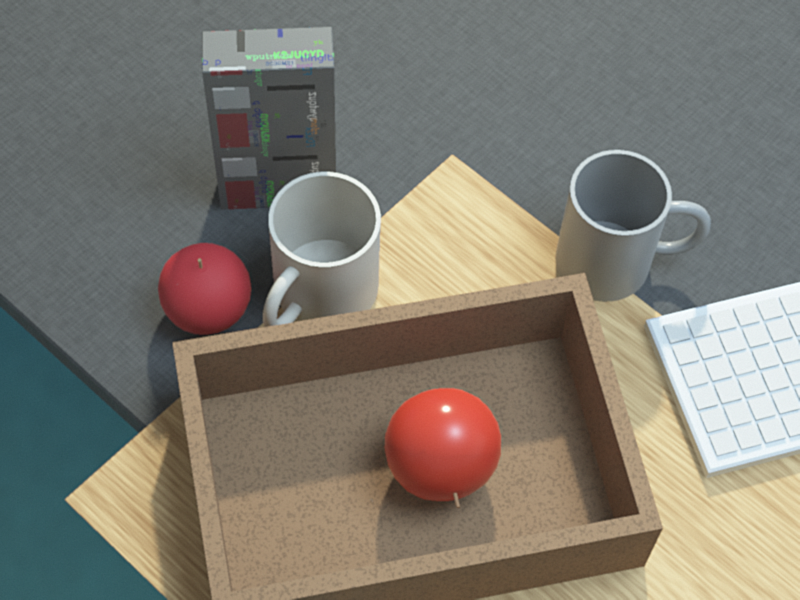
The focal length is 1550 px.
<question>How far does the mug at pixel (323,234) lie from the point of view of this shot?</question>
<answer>The range from the camera to the mug at pixel (323,234) is 120.7 centimeters.</answer>
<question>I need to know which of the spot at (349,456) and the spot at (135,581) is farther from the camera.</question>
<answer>Of the two, the spot at (349,456) and the spot at (135,581), the farther is the spot at (135,581).</answer>
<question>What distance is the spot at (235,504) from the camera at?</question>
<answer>The spot at (235,504) sits 110.5 centimeters from the camera.</answer>
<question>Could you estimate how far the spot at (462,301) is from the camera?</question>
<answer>From the viewpoint of this photo, the spot at (462,301) is 110.9 centimeters away.</answer>
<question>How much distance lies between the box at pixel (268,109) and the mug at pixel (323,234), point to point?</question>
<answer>The distance from the box at pixel (268,109) to the mug at pixel (323,234) is 12.8 centimeters.</answer>
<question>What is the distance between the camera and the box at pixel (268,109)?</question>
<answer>Seen from the camera, the box at pixel (268,109) lies at a depth of 111.9 centimeters.</answer>
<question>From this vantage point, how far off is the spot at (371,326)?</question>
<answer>The spot at (371,326) lies at roughly 110.0 centimeters from the camera.</answer>
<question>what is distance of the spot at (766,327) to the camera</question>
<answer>The spot at (766,327) is at a depth of 117.4 centimeters.</answer>
